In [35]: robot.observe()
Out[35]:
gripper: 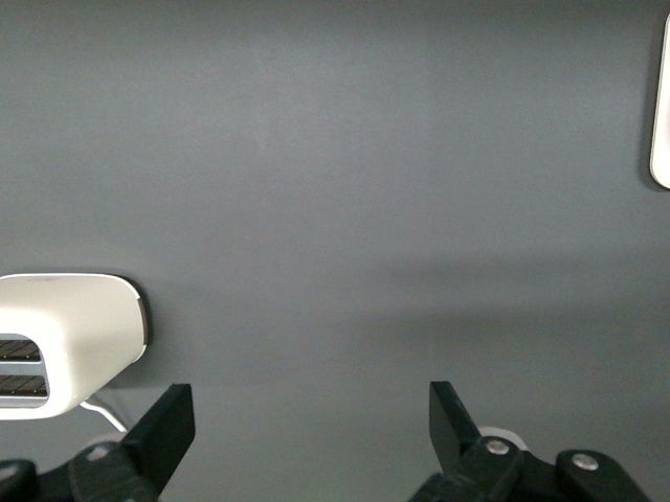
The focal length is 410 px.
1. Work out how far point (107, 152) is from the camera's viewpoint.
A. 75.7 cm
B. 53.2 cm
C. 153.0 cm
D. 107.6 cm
B
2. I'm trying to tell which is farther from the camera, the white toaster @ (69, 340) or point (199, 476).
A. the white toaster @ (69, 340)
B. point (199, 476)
B
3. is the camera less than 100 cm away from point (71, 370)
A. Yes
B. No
A
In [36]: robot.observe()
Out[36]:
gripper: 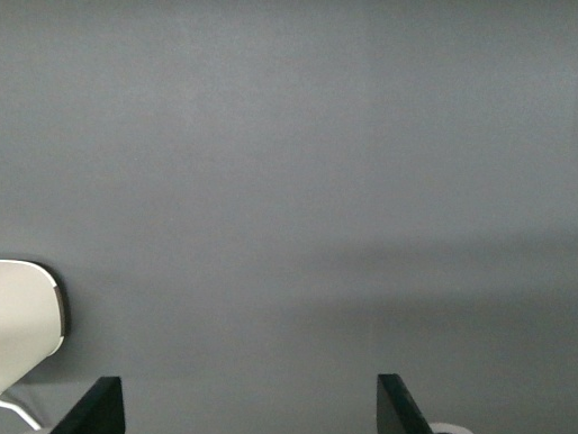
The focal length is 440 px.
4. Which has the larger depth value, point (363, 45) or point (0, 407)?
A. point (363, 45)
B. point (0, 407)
B
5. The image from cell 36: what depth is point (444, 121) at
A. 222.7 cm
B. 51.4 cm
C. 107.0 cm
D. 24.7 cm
B
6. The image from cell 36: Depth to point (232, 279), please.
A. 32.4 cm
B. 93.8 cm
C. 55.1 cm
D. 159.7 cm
C
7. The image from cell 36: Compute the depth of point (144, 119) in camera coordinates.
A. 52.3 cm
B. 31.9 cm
A
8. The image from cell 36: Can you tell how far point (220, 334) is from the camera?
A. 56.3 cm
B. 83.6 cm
A
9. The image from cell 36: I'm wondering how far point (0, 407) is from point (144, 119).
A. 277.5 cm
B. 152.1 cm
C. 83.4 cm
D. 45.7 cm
D
